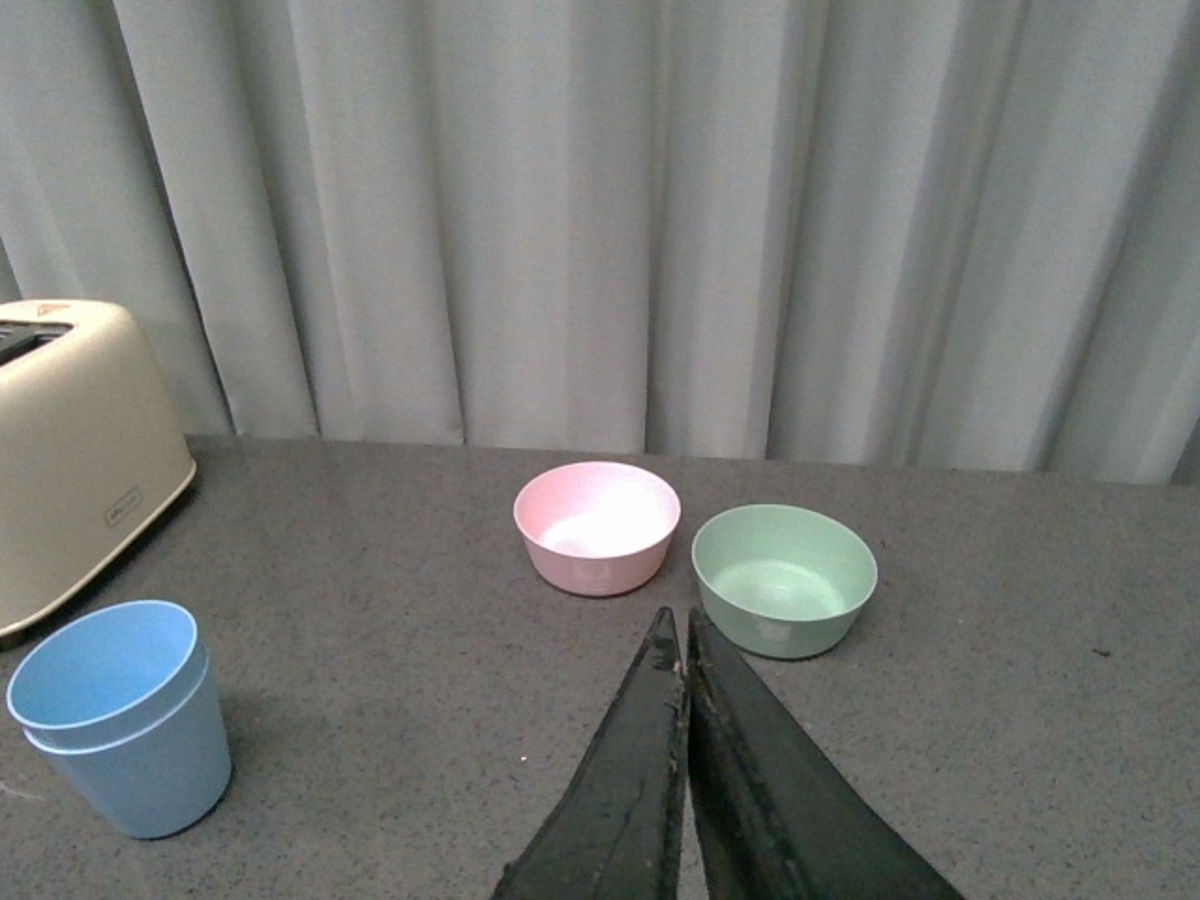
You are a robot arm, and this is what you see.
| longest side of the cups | 4.5 inches |
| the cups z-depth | 12.6 inches |
